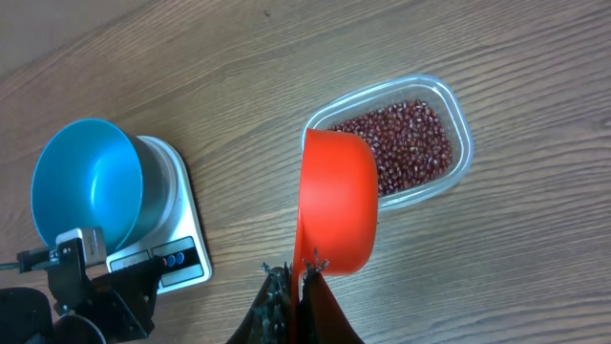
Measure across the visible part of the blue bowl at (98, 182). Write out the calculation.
Real span ≈ 16.3 cm
Opposite edges: (34, 175), (166, 196)
Apparent span = √((166 − 34)² + (196 − 175)²) = 134 px
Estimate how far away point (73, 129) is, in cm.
37.0
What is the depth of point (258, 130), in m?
0.416
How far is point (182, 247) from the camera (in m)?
0.407
